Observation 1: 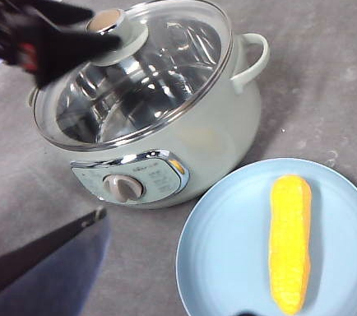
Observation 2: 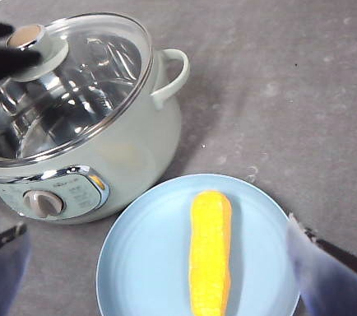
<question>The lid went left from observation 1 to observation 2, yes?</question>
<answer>yes</answer>
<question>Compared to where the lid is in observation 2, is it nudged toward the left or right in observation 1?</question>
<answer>right</answer>
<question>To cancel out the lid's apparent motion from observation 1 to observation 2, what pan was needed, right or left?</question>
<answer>left</answer>
